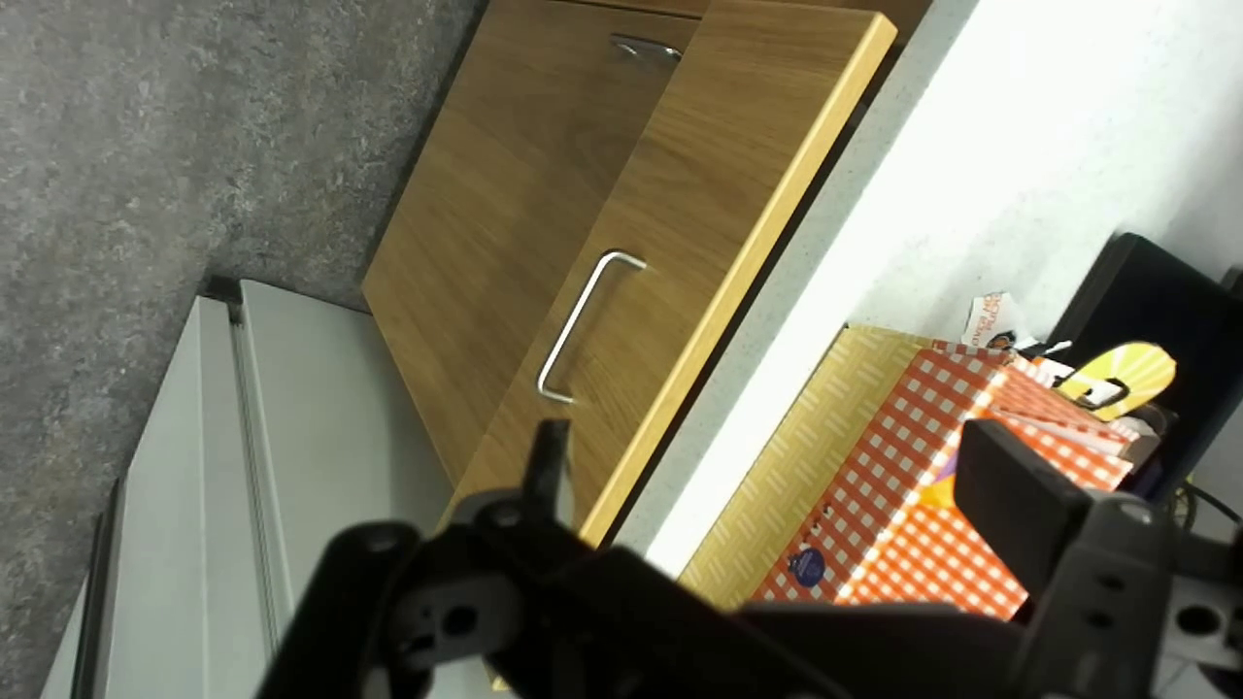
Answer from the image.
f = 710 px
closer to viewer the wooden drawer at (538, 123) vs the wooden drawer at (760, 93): The wooden drawer at (760, 93)
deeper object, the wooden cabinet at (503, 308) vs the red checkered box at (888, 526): The wooden cabinet
